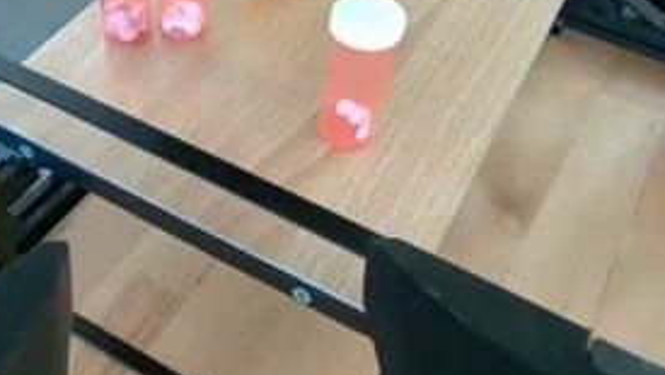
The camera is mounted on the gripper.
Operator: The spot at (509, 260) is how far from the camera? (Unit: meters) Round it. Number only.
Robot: 0.49
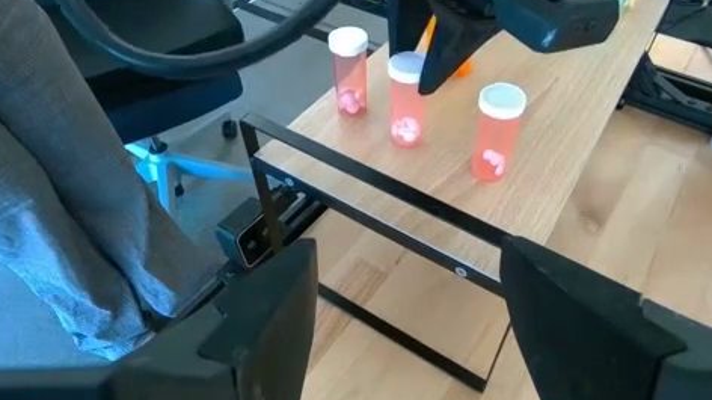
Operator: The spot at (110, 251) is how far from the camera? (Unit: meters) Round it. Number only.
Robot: 1.02
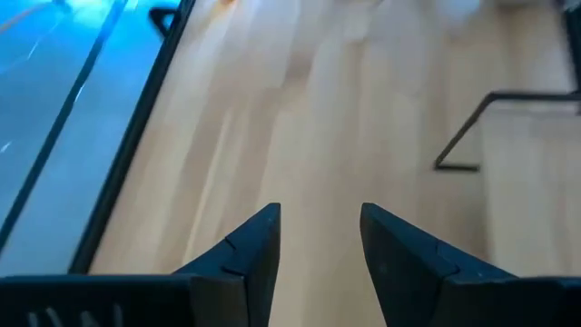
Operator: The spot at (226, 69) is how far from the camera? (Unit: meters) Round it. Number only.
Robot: 0.57
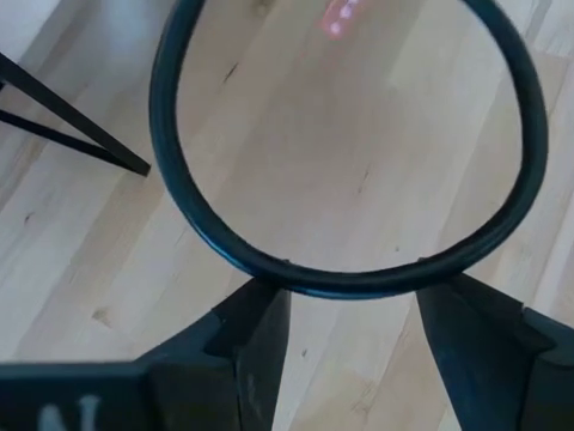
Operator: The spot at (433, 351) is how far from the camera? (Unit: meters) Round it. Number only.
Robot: 0.09
